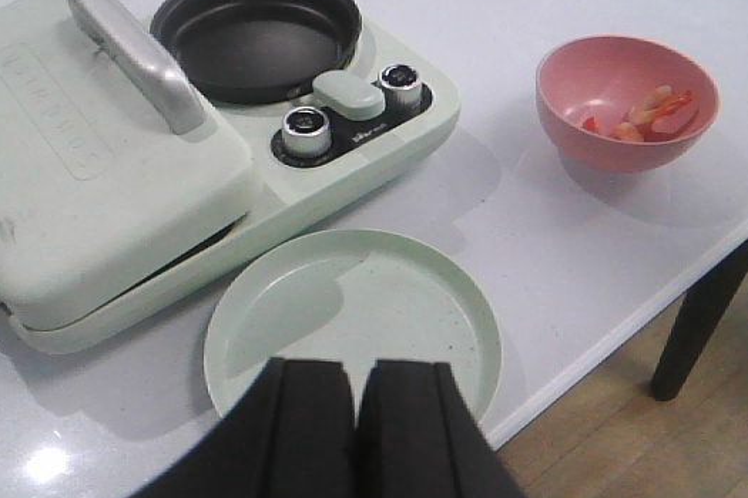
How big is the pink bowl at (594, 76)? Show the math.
Real size: about 13.7 cm
Edge pixels: (537, 103), (718, 103)
Size in the image = 718 - 537 = 181 px
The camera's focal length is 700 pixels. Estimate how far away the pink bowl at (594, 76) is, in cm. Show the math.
Distance = focal length * real size / size in the image = 700 * 13.7 / 181 = 53.0 cm
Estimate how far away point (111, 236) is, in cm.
39.4
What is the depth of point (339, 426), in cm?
9.6
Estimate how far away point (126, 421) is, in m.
0.431
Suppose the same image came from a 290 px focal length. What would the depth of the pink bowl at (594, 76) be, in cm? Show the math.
Distance = focal length * real size / size in the image = 290 * 13.7 / 181 = 22.0 cm
